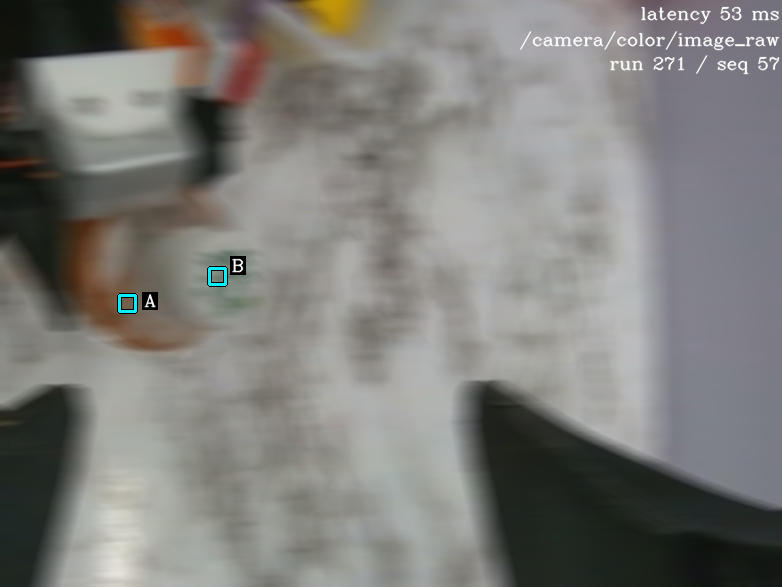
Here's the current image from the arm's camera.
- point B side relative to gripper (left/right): Left.
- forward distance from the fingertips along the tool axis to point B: 5.6 centimeters.
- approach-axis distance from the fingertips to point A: 7.1 centimeters.
